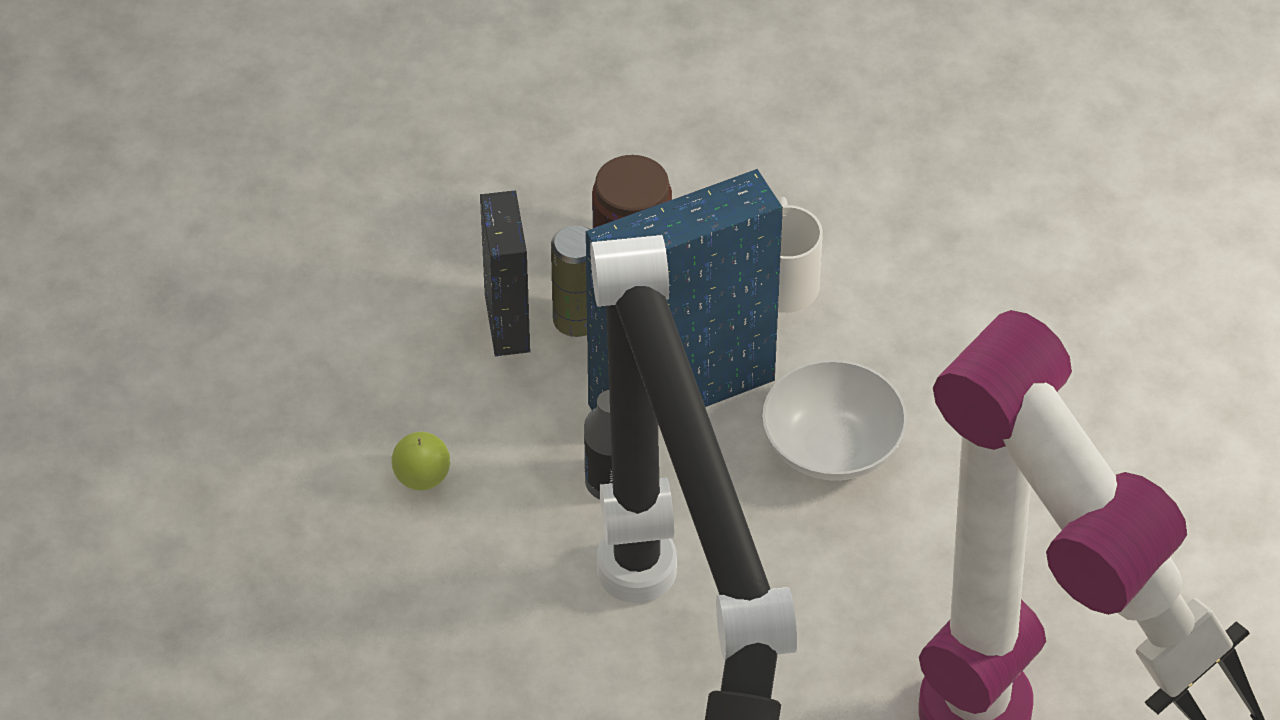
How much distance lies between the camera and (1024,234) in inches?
171.65

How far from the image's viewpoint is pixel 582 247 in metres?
4.172

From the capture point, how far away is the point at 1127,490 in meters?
3.475

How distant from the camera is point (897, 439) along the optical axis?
4.134 m

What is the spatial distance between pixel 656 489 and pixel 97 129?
0.902m

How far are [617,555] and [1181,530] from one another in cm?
74.2

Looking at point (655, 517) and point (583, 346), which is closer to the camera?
point (655, 517)

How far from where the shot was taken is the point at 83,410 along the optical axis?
165.51 inches

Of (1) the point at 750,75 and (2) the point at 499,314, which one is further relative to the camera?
(1) the point at 750,75

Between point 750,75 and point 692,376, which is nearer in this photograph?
point 692,376

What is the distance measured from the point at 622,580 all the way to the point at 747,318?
31.6cm

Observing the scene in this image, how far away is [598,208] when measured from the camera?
166.87 inches

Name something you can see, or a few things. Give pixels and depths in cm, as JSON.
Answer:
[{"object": "bowl", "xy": [834, 419], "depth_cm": 419.2}, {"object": "box", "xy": [505, 273], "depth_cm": 414.3}]

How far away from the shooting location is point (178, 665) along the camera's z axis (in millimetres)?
3999

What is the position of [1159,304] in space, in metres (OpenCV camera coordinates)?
(0.571, -0.061, 4.297)

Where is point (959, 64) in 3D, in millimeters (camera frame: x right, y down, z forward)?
(369, -342, 4520)

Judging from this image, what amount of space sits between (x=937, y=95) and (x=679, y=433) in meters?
0.905

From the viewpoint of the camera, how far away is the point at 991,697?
12.566 feet
